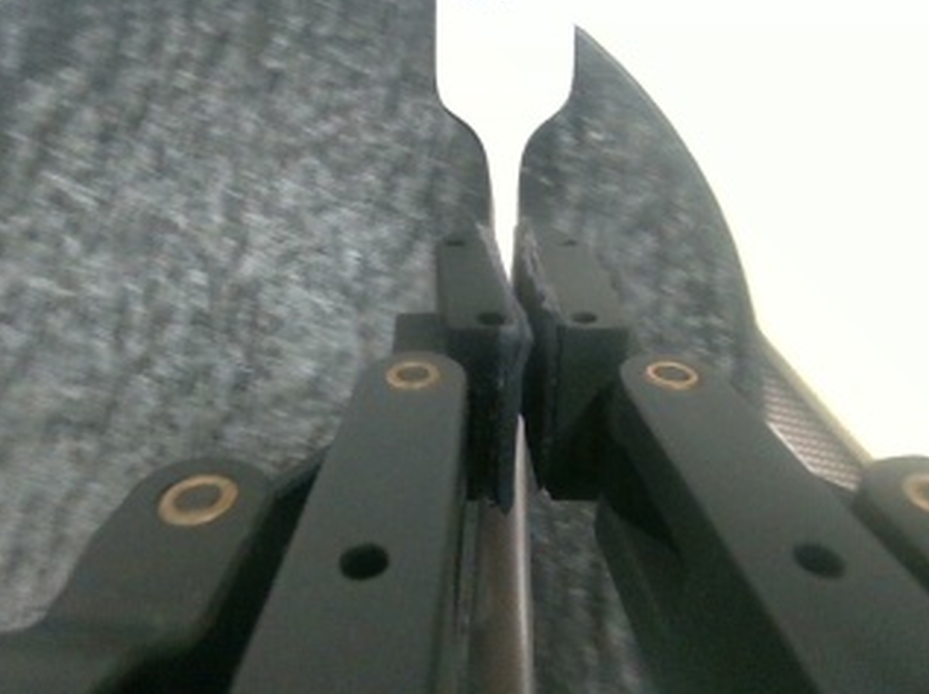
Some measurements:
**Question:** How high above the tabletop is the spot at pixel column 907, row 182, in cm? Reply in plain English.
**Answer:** The spot at pixel column 907, row 182 is 0.0 centimetres above the tabletop.

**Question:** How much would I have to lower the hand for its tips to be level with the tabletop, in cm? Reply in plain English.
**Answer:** The fingertips are 5.3 centimetres off the tabletop.

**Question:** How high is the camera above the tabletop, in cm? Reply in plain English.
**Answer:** The camera is 15.9 centimetres above the tabletop.

